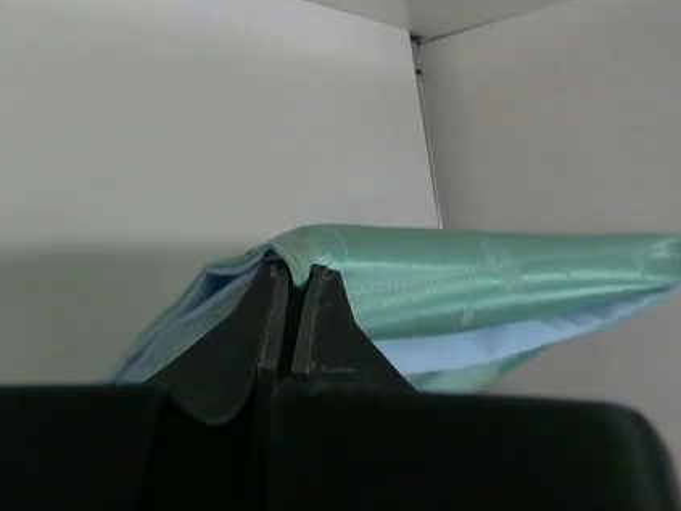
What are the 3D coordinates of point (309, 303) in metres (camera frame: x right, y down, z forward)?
(-0.006, 0.009, 0.116)

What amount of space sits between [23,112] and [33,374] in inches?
8.54

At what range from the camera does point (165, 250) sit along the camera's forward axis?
61.5 cm

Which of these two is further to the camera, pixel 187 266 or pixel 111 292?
pixel 187 266

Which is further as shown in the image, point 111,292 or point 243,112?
point 243,112

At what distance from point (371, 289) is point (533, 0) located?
2.936 feet

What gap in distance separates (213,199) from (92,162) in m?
0.142

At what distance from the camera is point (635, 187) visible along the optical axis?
36.43 inches

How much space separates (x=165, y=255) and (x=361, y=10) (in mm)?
495

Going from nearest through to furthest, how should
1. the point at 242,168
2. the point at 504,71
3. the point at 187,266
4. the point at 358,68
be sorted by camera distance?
the point at 187,266 < the point at 242,168 < the point at 358,68 < the point at 504,71

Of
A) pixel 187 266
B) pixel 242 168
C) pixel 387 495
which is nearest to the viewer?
pixel 387 495

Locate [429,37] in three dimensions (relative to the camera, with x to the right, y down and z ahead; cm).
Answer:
(15.2, -37.6, 107.2)

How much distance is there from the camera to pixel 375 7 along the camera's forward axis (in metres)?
0.885

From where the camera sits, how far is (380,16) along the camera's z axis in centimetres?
93.0

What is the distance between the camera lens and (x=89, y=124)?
561 mm

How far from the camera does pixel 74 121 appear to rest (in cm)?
55.0

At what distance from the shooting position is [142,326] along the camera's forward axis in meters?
0.591

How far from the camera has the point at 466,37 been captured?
105.3cm

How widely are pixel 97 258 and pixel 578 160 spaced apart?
727mm

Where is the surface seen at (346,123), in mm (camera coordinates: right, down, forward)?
(8, -184, 873)

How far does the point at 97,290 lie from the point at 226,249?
159mm

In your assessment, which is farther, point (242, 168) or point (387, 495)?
point (242, 168)

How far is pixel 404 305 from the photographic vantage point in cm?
18.9
